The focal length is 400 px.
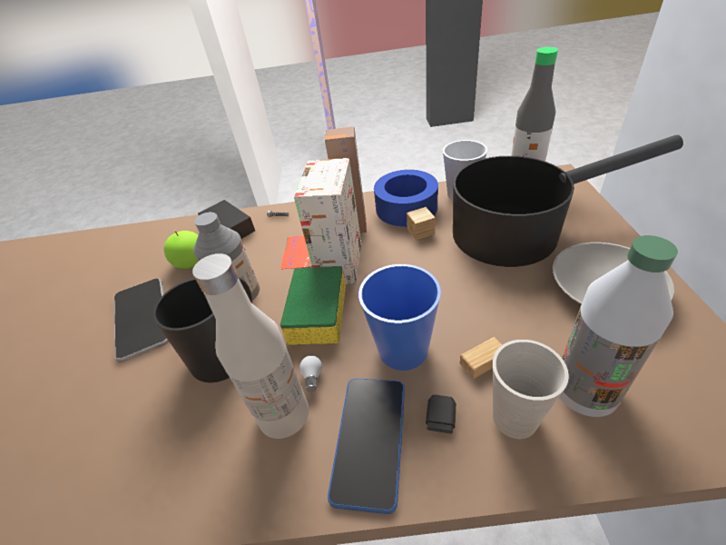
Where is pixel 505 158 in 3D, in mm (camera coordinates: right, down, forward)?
(233, -187, 664)

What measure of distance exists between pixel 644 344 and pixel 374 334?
0.840 ft

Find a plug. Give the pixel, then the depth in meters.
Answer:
[441, 413], 0.436 meters

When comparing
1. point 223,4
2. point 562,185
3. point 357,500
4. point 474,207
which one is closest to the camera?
point 357,500

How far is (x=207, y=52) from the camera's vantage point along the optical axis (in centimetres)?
171.4

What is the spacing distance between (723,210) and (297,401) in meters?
0.643

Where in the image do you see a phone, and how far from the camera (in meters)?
[368, 448], 0.422 meters

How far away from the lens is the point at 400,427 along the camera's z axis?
435 mm

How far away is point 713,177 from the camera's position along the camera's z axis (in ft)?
1.919

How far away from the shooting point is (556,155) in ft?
8.048

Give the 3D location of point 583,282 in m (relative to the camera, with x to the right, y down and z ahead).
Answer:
(0.308, 0.013, 0.564)

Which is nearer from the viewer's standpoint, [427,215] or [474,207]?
[474,207]

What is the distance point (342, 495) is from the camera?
0.391 metres

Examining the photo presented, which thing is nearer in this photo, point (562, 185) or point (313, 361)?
point (313, 361)

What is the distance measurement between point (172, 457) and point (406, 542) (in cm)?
87.4

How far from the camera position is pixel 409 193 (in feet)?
2.536

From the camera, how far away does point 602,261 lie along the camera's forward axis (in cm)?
58.2

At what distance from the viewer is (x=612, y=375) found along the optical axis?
37.7 cm

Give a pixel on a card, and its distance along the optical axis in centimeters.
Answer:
(296,253), 68.6 centimeters

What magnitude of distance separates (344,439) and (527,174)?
50.5 centimetres
